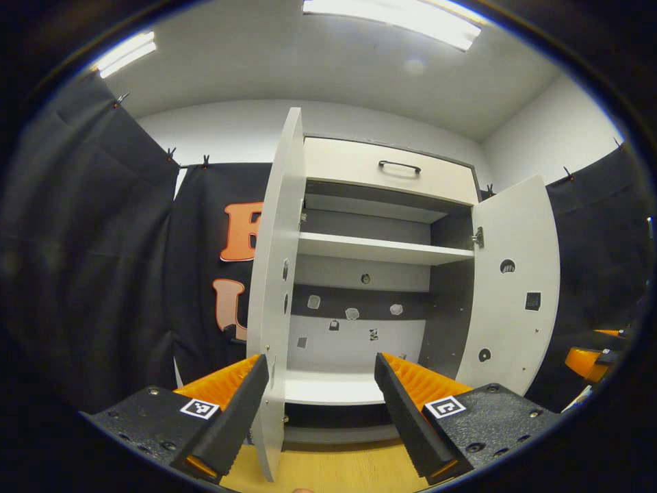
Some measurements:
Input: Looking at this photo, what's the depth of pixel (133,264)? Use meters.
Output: Depth: 0.647 meters.
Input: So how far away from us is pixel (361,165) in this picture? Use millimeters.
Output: I'd estimate 533 millimeters.
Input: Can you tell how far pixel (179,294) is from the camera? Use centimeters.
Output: About 84.5 centimeters.
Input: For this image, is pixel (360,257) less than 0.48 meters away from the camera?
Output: nope
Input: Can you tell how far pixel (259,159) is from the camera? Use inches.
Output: Roughly 45.2 inches from the viewpoint.
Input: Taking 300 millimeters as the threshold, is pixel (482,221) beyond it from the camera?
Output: yep
